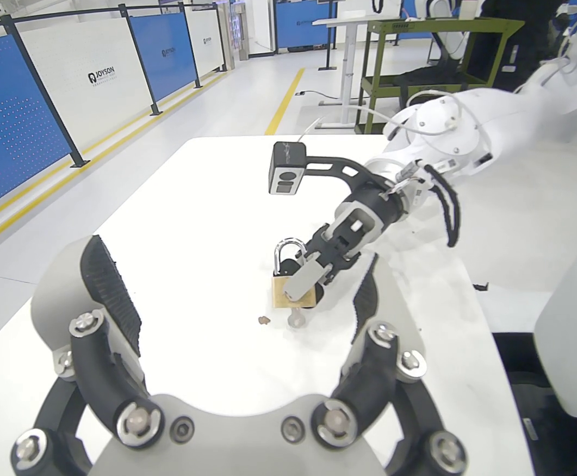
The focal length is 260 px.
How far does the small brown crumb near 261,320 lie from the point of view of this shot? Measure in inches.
12.0
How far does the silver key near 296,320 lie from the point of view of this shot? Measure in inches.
12.1
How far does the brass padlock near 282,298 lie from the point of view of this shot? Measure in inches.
10.7
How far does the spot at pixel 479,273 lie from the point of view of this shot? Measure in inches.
48.3
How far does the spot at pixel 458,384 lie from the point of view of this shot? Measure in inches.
10.1
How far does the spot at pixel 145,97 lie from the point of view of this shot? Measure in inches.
118.4
